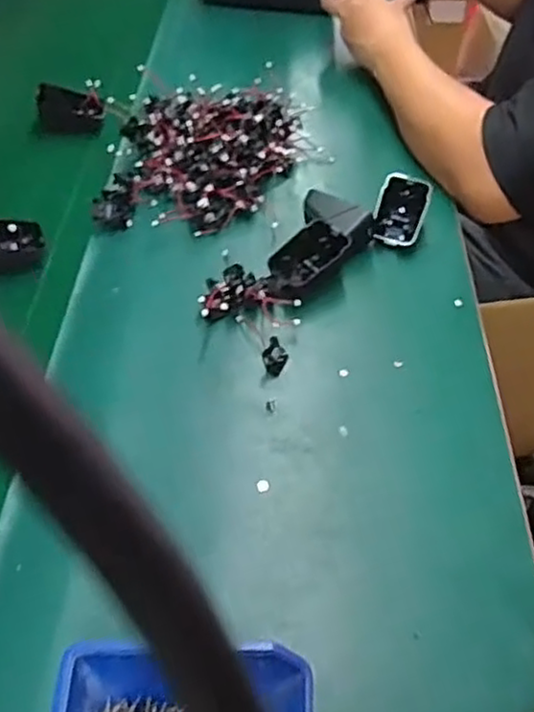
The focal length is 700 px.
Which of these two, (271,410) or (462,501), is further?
(271,410)

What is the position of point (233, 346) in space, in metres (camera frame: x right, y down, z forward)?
(-0.026, -0.008, 0.572)

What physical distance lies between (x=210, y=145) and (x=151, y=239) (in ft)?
0.389

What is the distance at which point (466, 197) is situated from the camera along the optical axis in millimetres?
692

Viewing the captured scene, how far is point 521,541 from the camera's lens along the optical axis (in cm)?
45.9

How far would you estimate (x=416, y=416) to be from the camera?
531mm

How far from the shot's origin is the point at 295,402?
1.755 ft

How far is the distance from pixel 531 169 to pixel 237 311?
1.077 feet

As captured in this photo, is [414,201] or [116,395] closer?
[116,395]

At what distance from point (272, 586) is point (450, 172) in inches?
17.74

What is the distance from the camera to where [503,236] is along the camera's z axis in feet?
2.934

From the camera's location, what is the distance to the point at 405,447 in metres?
0.512

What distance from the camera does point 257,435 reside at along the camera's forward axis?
20.30 inches

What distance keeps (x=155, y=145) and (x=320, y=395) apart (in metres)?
0.316

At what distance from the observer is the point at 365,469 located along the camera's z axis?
49.9cm

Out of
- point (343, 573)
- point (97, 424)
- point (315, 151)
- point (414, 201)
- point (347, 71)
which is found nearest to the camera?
point (343, 573)

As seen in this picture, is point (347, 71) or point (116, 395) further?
point (347, 71)

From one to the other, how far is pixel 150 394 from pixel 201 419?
1.83 inches

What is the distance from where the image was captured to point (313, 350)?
0.570m

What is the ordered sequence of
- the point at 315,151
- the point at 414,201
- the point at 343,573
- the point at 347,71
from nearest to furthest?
the point at 343,573, the point at 414,201, the point at 315,151, the point at 347,71

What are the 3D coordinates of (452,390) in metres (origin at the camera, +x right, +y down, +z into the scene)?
(0.147, 0.027, 0.546)

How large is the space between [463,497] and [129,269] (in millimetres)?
336

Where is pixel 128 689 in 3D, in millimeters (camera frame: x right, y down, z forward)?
(-73, 177, 392)
